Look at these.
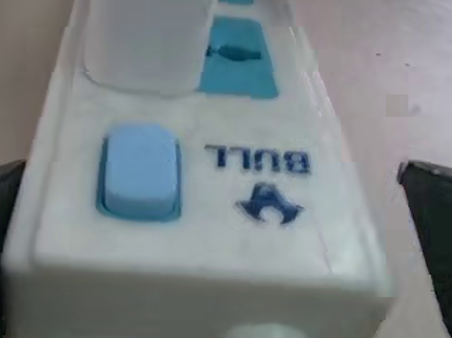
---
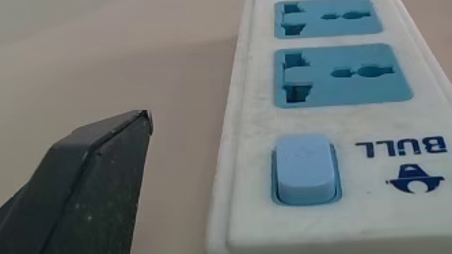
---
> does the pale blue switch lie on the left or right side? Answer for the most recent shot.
right
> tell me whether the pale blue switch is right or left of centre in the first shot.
left
